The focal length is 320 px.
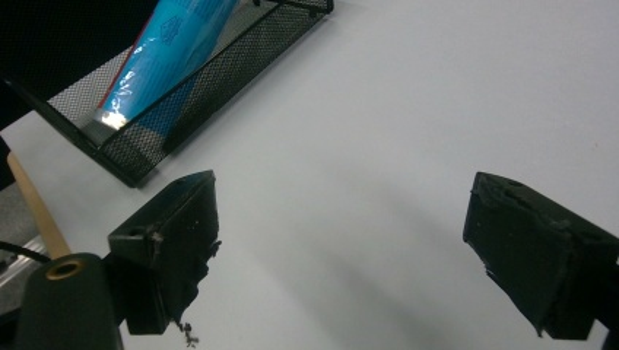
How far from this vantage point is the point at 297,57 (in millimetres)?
357

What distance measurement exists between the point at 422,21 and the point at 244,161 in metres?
0.25

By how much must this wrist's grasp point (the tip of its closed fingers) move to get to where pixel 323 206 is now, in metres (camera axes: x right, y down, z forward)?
(0.002, 0.017, 0.128)

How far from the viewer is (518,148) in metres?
0.23

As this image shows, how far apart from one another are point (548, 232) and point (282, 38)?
32.9cm

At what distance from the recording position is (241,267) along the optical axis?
22.7cm

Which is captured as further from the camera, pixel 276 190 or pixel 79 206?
pixel 79 206

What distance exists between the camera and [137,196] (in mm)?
290

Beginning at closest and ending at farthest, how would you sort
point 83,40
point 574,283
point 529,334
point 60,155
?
1. point 574,283
2. point 529,334
3. point 60,155
4. point 83,40

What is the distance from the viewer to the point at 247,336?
0.20 m

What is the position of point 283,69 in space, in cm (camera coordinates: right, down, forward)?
(-2.8, -11.7, 35.1)

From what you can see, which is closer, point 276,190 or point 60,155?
point 276,190

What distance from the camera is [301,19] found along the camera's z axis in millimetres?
351

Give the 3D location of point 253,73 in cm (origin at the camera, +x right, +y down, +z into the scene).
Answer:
(-5.8, -10.6, 33.3)

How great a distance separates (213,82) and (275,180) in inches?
4.54

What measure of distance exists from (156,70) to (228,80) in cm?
6.7

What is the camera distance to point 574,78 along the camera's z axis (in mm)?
255

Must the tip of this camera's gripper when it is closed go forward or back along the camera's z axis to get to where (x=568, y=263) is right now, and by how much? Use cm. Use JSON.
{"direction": "back", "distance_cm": 5.1}

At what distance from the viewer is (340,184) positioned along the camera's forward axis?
0.25 m

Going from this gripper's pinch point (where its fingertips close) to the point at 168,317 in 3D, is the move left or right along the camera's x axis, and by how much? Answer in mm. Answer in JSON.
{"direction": "left", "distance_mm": 39}

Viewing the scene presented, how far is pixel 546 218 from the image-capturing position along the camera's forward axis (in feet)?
0.22

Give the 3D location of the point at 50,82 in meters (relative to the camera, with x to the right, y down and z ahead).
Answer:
(-0.340, -0.121, 0.414)

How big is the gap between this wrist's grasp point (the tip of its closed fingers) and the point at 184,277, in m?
0.06

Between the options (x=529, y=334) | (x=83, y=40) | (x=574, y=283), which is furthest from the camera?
(x=83, y=40)

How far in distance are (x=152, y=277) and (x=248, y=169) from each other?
0.22m

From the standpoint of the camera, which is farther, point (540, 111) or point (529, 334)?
point (540, 111)

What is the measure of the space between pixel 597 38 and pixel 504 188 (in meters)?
0.30
